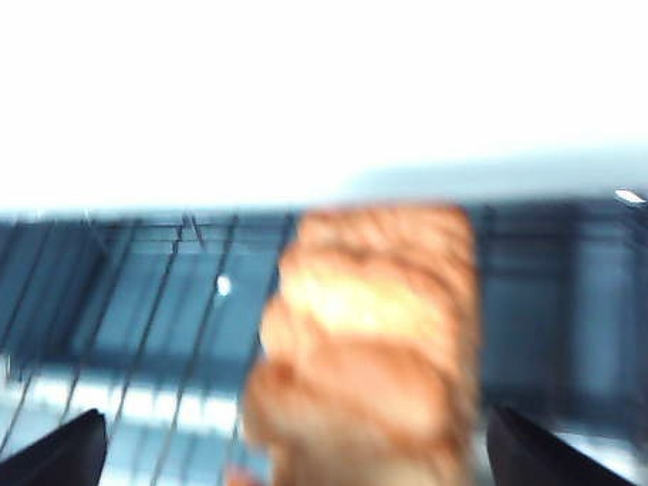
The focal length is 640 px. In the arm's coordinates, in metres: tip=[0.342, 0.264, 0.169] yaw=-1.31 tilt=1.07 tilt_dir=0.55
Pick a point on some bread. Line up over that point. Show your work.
Bread: at (363, 404)
Where the gripper would land: (339, 458)
Offset right in the image ≈ 0.006 m
Offset up in the image ≈ 0.012 m
Image right, in the arm's axes = (cos(yaw), sin(yaw)) = (cos(-1.31), sin(-1.31)) = (0.258, -0.966)
Image up, in the arm's axes = (-sin(yaw), cos(yaw)) = (0.966, 0.258)
Move = offset right × image right + offset up × image up = 0.006 × (0.258, -0.966) + 0.012 × (0.966, 0.258) = (0.013, -0.003) m
Target = tip + move = (0.342, 0.264) + (0.013, -0.003) = (0.355, 0.261) m
Length of the move = √(0.013² + (-0.003)²) = 0.013 m
Lined up before the move (within 0.02 m)? 0.013 < 0.02, so yes
